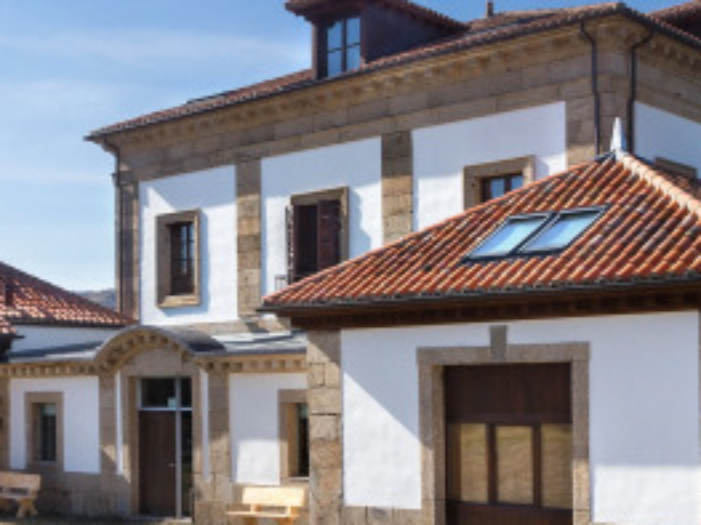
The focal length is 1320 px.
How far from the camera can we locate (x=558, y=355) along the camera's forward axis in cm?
1346

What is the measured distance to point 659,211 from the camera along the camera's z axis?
13951mm

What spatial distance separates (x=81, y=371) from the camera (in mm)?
21646

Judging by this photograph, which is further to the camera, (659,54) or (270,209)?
(270,209)

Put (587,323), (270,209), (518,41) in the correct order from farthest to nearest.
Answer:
(270,209)
(518,41)
(587,323)

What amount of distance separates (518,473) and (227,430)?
633cm

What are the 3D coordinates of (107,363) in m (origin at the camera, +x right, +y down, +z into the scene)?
(-3.88, 1.62, 21.06)

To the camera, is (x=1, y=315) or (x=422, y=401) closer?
(x=422, y=401)

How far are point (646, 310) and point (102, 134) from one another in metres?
14.4

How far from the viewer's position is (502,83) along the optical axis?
62.4 feet

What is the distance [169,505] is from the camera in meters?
20.6

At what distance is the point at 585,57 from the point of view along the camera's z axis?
18091 millimetres

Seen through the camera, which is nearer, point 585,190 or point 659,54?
point 585,190

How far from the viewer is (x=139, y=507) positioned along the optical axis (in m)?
20.8

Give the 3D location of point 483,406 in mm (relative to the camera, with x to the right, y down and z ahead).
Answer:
(1429, 1543, 14273)

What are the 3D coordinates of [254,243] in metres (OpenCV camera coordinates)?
(-1.63, -0.32, 22.34)

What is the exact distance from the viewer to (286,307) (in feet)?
49.7

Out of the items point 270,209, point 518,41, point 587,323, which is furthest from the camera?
point 270,209

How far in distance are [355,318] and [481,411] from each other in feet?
5.87

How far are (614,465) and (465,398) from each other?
6.44 ft

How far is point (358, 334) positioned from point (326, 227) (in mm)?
6329

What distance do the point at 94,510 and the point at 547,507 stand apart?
9.91 metres

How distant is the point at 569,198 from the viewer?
49.7 feet
